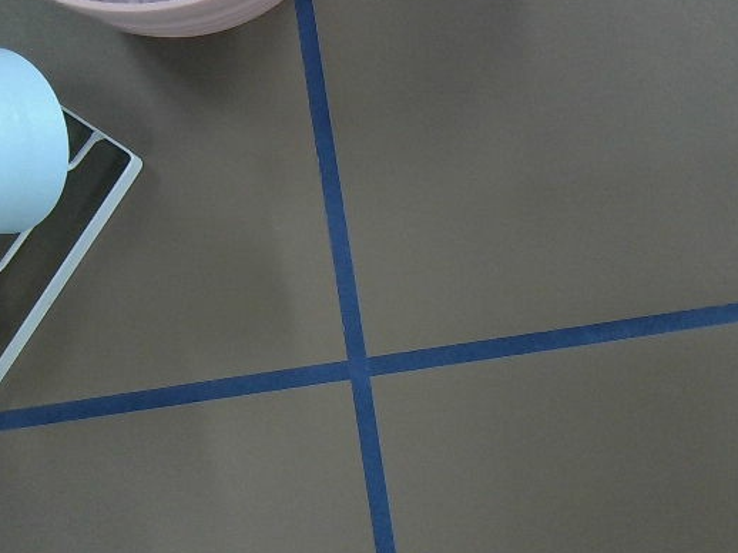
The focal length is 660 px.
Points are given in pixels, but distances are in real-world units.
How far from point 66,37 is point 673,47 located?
326 mm

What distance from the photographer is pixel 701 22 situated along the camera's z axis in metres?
0.356

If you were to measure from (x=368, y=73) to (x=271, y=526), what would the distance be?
0.242 meters

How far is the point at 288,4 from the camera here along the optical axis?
35.7 cm

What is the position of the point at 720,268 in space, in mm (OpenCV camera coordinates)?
(180, -4, 347)

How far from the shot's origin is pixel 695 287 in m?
0.346

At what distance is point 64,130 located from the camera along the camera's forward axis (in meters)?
0.253

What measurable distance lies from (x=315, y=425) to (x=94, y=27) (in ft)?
0.807

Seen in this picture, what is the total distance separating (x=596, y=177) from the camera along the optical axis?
35.0 cm

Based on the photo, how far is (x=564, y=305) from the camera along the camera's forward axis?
0.346 m

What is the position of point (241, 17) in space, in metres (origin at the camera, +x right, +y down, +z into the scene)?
(-0.059, -0.121, 0.305)

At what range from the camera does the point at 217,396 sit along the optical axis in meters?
0.342

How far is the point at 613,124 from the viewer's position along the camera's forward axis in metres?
0.352

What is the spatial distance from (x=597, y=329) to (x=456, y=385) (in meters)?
0.077

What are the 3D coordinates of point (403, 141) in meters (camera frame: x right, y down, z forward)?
(0.018, -0.071, 0.351)

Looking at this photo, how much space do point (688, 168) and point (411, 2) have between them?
0.559 ft

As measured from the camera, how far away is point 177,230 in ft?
1.141

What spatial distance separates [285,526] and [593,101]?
272 millimetres
